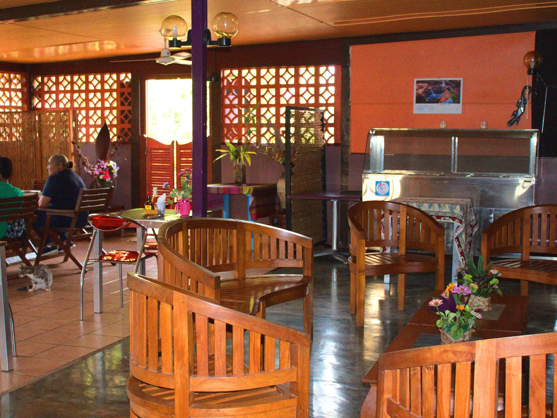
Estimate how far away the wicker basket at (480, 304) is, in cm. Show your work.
Opposite edges: (467, 302), (490, 302)
Physical size ≈ 11.6 cm
Size in pixels = 490 − 467 = 23 px
Focal length ≈ 670 px
Distance = focal length × physical size ÷ size in pixels = 670 × 11.6 ÷ 23 = 337.9 cm
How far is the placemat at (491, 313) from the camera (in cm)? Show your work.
Opposite edges: (480, 312), (502, 312)
Physical size ≈ 11.8 cm
Size in pixels = 502 − 480 = 22 px
Distance = focal length × physical size ÷ size in pixels = 670 × 11.8 ÷ 22 = 359.4 cm
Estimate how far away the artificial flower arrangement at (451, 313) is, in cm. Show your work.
Opposite edges: (448, 284), (468, 341)
Physical size ≈ 25.8 cm
Size in pixels = √((468 − 448)² + (341 − 284)²) = 60 px
Distance = focal length × physical size ÷ size in pixels = 670 × 25.8 ÷ 60 = 288.1 cm
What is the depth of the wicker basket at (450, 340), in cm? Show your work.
Opposite edges: (440, 330), (474, 330)
Physical size ≈ 15.1 cm
Size in pixels = 474 − 440 = 34 px
Distance = focal length × physical size ÷ size in pixels = 670 × 15.1 ÷ 34 = 297.6 cm
